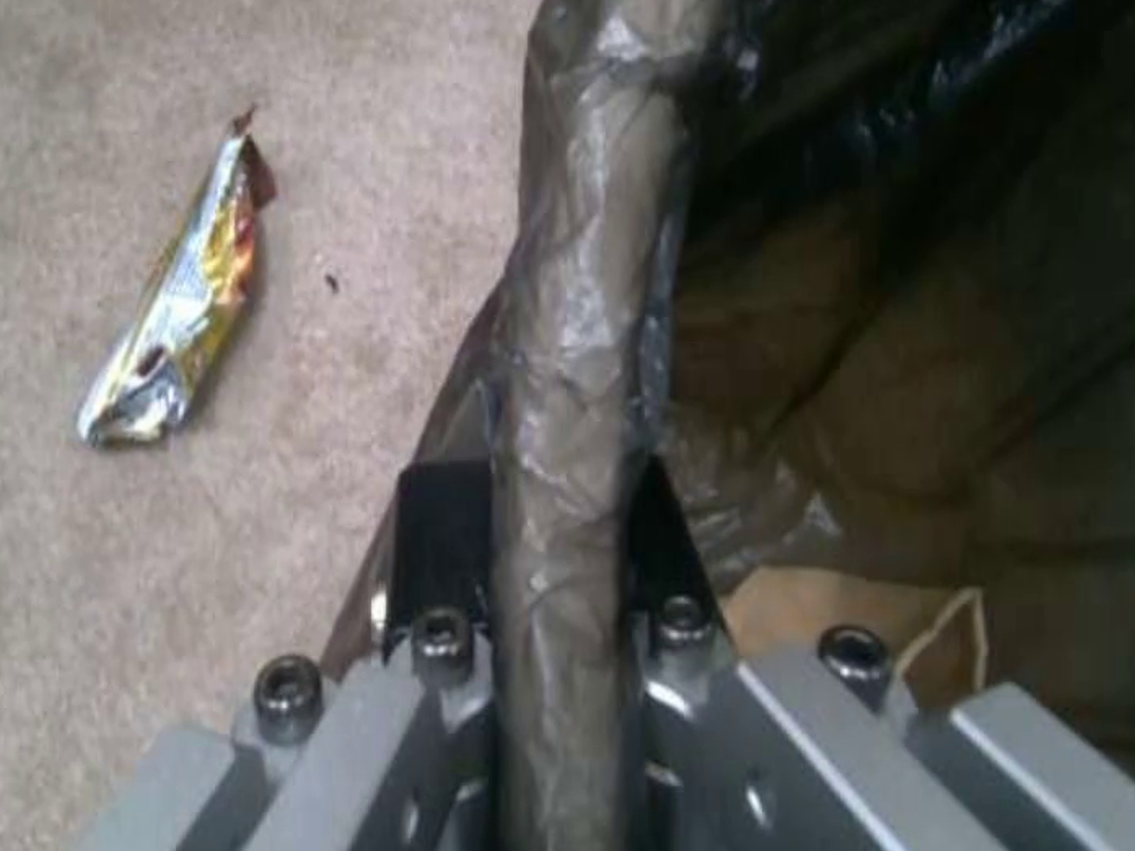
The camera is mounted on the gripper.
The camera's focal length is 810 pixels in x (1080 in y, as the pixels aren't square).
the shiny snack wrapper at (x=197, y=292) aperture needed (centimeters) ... 6
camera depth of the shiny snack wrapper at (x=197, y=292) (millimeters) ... 472
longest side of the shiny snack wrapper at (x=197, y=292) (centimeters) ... 18
